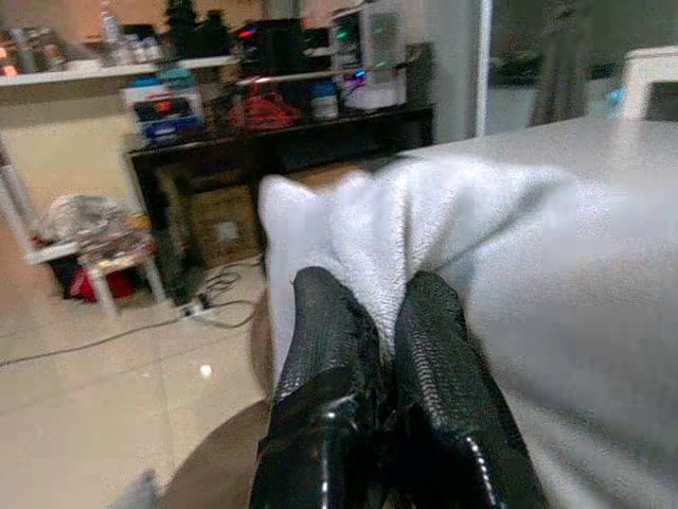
### If you stretched a string from point [430, 383] straight to point [604, 300], how long would it be?
3.4 centimetres or so.

### What is the Euclidean distance between point [514, 176] and point [448, 326]?
I'd say 4.3 centimetres.

### depth of point [530, 308]
It's 8.0 centimetres away.

### Of point [623, 426] and point [456, 239], which one is farther from the camera?
It would be point [456, 239].

### i need the depth for point [430, 383]
About 6.1 centimetres.

### Range to point [604, 300]?
About 7.0 centimetres from the camera.

